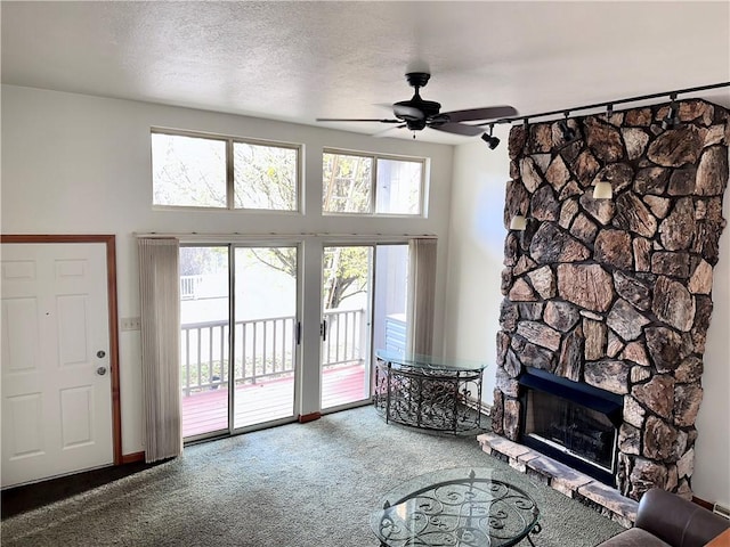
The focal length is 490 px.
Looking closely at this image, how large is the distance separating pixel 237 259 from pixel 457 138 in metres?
2.70

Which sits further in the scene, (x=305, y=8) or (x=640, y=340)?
(x=640, y=340)

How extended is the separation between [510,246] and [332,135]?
7.01 feet

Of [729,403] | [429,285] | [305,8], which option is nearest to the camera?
[305,8]

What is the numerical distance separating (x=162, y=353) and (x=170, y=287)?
591mm

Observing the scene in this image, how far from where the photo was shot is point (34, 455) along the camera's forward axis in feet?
12.8

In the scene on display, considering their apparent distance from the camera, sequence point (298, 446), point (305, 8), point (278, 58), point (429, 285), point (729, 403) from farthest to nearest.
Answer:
point (429, 285)
point (298, 446)
point (729, 403)
point (278, 58)
point (305, 8)

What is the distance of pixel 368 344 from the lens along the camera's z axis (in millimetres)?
5828

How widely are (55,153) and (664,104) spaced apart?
461 cm

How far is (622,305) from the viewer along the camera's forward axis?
3.87 m

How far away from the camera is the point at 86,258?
3.98m

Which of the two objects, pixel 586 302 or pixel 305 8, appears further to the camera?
pixel 586 302

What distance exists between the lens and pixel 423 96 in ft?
11.6

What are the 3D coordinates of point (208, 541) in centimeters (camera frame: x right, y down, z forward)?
(-106, 182, 329)

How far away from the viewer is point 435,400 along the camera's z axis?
5.16 m

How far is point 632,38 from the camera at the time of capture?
229 cm

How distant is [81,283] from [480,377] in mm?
3787

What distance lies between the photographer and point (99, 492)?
3820 millimetres

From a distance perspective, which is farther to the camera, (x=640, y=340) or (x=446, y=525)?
(x=640, y=340)

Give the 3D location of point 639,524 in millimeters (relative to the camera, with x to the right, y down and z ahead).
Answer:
(1674, 1535, 2965)

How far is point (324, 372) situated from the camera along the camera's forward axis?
236 inches

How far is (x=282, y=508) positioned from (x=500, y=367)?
2.49 meters

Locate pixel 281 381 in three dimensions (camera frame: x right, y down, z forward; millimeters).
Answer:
(-944, 1214, 5473)
